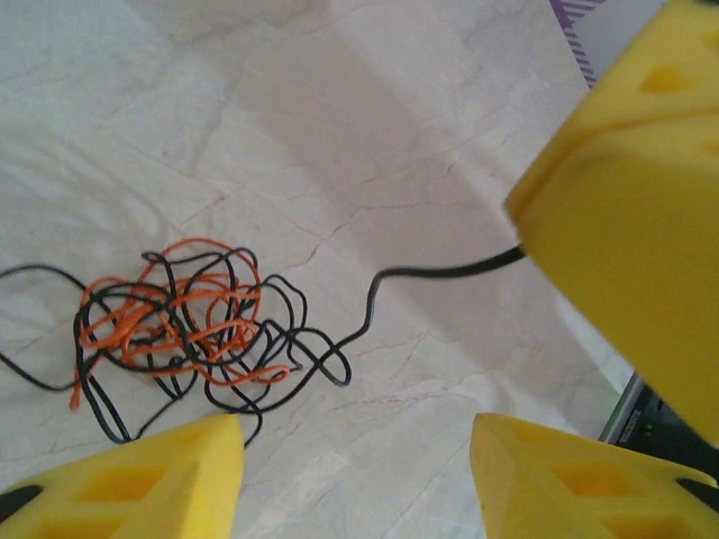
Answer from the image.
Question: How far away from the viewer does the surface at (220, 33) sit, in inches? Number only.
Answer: 9.1

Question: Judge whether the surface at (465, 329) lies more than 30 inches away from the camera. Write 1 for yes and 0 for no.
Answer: 0

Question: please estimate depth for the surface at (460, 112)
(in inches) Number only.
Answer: 13.4

